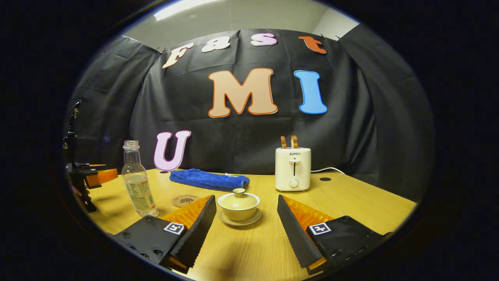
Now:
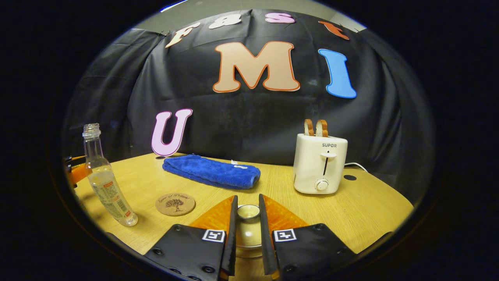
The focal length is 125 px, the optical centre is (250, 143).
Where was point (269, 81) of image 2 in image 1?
[252, 107]
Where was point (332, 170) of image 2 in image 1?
[300, 171]
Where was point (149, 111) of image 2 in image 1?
[150, 131]
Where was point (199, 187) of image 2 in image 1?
[203, 191]
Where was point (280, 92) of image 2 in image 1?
[261, 115]
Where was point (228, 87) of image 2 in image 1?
[221, 113]
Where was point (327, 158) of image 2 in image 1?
[294, 163]
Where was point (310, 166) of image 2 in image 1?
[284, 170]
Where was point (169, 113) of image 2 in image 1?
[169, 133]
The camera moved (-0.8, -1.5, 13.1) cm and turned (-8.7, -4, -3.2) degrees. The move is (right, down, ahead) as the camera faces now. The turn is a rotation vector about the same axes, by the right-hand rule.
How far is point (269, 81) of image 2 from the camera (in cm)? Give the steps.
Match in image 1: (252, 107)
Lens distortion: too large to triangulate
Depth by eye ≈ 47.5 cm
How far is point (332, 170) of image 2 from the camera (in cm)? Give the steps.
Match in image 1: (300, 171)
Lens distortion: too large to triangulate
Depth by eye ≈ 25.0 cm
